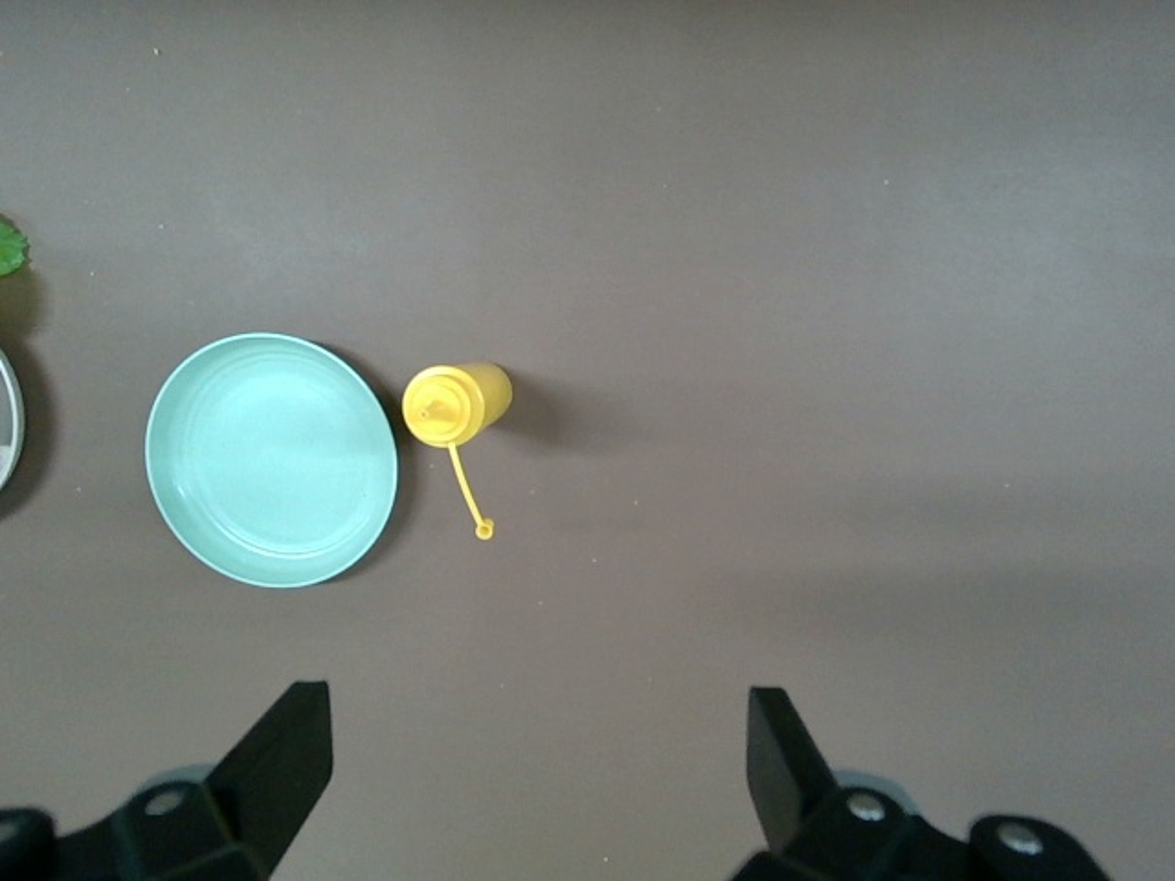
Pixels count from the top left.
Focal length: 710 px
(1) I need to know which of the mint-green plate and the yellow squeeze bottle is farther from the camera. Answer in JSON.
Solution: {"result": "mint-green plate"}
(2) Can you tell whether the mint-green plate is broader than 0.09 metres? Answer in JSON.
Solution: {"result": true}
